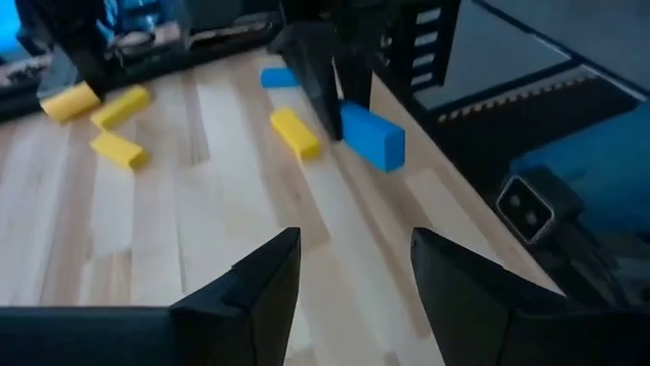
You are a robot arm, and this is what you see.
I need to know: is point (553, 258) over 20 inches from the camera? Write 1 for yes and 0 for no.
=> 0
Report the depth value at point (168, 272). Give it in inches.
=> Point (168, 272) sits about 11.3 inches away.
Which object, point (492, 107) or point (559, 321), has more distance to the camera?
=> Point (492, 107).
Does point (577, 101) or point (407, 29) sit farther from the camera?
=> Point (577, 101) is further away.
